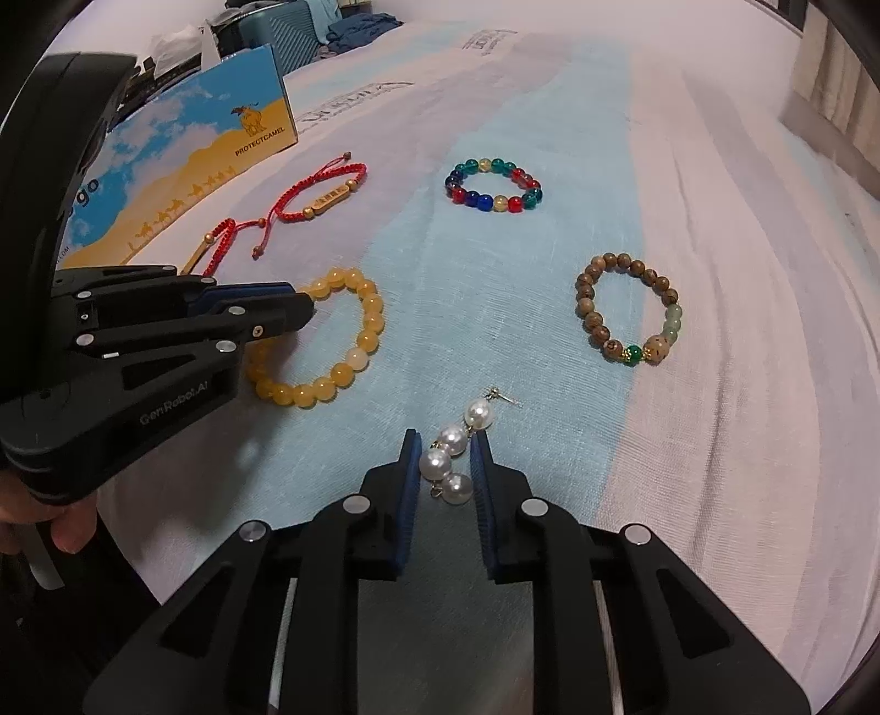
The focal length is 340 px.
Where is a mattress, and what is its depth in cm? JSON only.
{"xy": [729, 440], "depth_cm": 11.2}
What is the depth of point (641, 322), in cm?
14.2
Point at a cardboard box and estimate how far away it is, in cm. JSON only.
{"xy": [227, 117], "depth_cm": 19.5}
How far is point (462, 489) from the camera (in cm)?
11.4
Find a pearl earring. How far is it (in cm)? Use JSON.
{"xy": [450, 485], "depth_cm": 11.5}
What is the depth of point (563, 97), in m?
0.35
